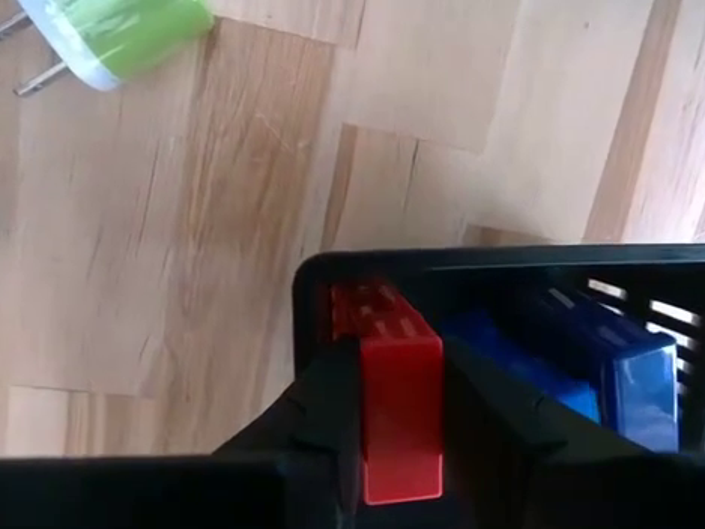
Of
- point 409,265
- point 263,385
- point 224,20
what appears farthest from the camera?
point 263,385

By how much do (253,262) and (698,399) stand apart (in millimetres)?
131

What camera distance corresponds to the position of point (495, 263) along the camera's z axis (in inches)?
4.25

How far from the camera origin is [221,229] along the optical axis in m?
0.15

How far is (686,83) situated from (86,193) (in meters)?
0.19

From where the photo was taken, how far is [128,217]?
144 mm

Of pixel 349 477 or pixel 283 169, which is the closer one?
pixel 349 477

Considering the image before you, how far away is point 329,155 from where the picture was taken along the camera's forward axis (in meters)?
0.15

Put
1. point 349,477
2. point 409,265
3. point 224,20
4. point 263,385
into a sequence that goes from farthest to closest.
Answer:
point 263,385 > point 224,20 > point 409,265 > point 349,477

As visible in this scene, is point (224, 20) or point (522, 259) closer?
point (522, 259)

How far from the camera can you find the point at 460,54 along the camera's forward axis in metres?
0.15

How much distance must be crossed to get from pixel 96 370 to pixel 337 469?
4.75 inches

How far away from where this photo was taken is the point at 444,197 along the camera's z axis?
0.16 metres

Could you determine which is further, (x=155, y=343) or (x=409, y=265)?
(x=155, y=343)

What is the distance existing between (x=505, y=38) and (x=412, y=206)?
5.9 cm

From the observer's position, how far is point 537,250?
110 millimetres

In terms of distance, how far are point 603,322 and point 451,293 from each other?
1.82 inches

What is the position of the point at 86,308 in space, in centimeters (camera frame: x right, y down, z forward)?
(-8.1, 1.4, 14.9)

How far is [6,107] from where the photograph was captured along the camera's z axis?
0.434ft

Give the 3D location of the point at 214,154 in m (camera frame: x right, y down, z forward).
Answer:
(-0.041, -0.032, 0.144)

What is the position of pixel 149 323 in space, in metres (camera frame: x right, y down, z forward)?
(-0.064, 0.019, 0.153)

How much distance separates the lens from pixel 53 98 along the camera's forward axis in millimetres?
134

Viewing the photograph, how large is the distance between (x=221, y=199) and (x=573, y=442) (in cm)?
11.8
